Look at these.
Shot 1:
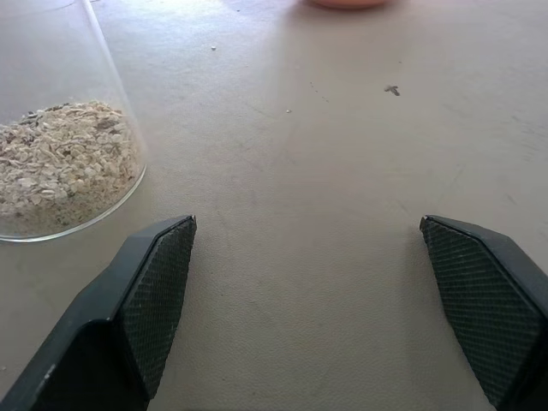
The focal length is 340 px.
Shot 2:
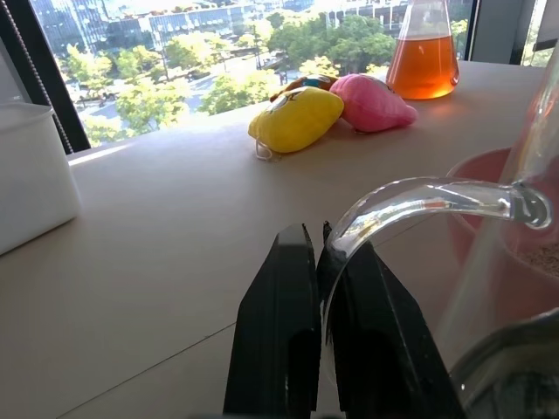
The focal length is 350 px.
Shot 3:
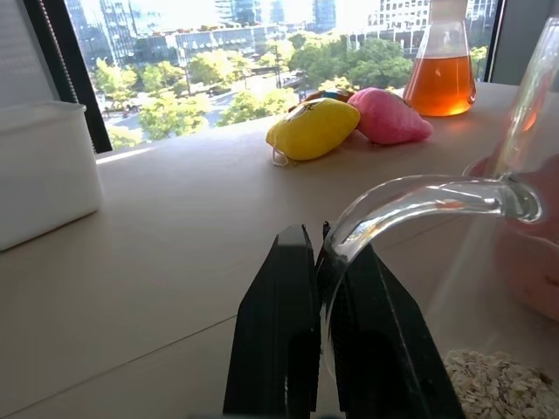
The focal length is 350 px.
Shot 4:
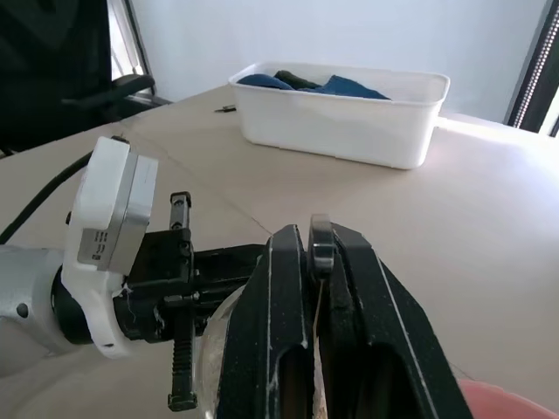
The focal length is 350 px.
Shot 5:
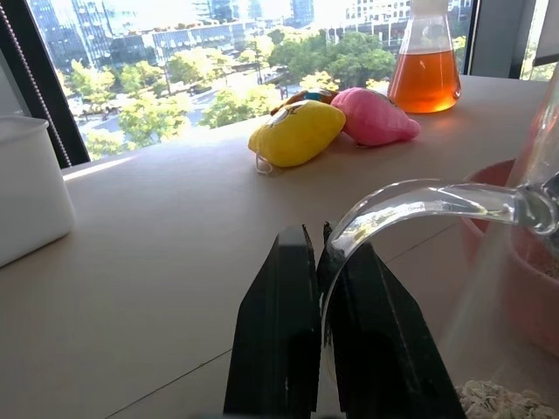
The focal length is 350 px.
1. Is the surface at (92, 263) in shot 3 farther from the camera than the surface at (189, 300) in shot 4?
yep
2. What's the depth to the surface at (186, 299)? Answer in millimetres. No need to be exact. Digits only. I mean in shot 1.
97
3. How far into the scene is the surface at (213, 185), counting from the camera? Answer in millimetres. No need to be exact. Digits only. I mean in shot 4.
414
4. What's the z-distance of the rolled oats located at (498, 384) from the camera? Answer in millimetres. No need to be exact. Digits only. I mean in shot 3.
151
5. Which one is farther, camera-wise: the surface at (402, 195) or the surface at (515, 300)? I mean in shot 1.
surface at (402, 195)
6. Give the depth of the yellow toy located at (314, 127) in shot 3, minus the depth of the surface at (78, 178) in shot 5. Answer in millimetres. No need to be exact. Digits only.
-76
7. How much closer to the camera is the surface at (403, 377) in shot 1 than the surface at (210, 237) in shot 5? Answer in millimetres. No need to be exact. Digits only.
216
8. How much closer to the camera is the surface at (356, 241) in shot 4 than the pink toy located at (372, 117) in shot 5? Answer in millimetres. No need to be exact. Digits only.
318
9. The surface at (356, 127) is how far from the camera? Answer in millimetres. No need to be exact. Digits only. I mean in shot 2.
429
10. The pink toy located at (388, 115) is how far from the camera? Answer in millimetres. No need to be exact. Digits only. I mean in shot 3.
405
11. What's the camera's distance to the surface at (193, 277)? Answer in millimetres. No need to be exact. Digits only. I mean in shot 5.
253
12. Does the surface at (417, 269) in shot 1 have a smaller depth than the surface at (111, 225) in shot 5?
yep
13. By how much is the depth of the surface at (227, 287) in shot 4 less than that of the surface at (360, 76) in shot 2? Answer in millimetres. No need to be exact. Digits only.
254
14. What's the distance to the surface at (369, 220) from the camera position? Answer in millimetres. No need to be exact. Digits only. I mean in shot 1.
113
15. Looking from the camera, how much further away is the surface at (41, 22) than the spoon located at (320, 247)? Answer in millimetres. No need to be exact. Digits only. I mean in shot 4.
759
